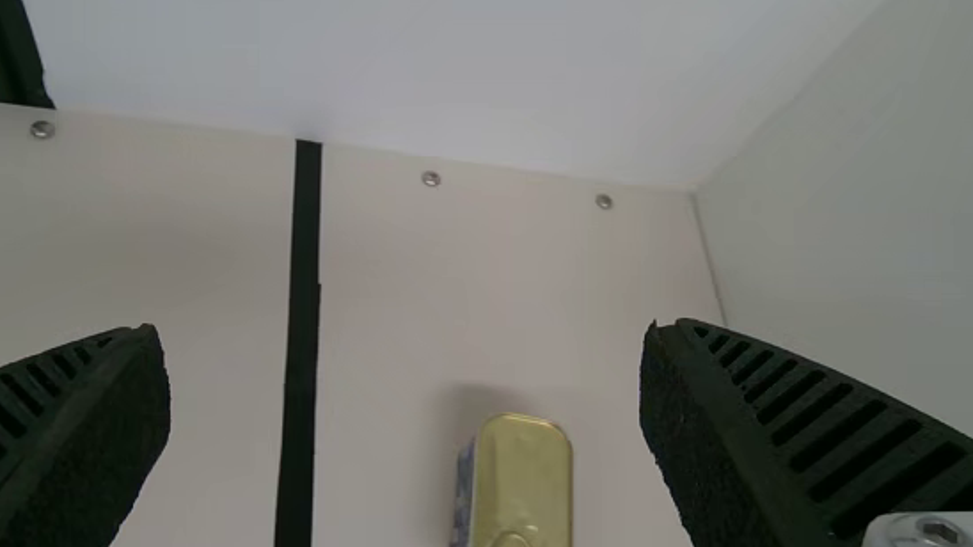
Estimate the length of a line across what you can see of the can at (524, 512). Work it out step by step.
Actual size ≈ 6.2 cm
Edge pixels: (455, 512), (570, 512)
Size in pixels = 570 - 455 = 115 px
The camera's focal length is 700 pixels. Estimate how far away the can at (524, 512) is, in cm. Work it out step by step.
Distance from the camera = focal length * actual size / size in pixels = 700 * 6.2 / 115 = 37.7 cm
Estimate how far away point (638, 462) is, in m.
0.453
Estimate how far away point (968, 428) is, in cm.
35.0
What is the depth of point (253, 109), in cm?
46.6
